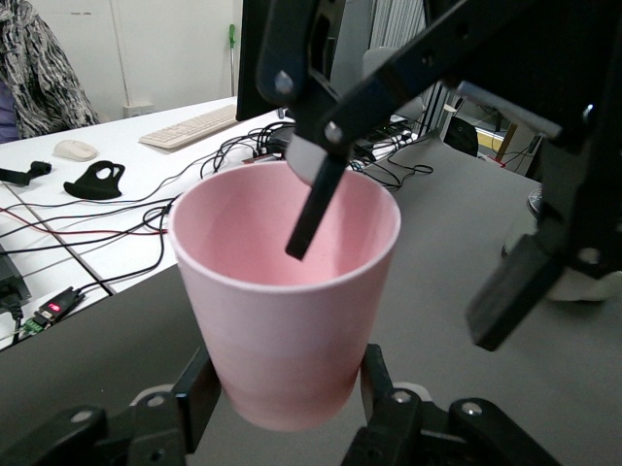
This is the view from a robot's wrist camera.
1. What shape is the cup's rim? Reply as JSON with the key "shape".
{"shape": "round"}
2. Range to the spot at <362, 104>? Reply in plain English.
Approximately 11.3 cm.
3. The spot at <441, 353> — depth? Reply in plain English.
Close to 61.3 cm.
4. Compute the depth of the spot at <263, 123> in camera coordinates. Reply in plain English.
It's about 131.3 cm away.
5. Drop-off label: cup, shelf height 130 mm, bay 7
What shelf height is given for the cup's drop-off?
130 mm
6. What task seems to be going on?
Robot grippers handling a pink cup
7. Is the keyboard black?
No, the keyboard is a pale, off-white colour.
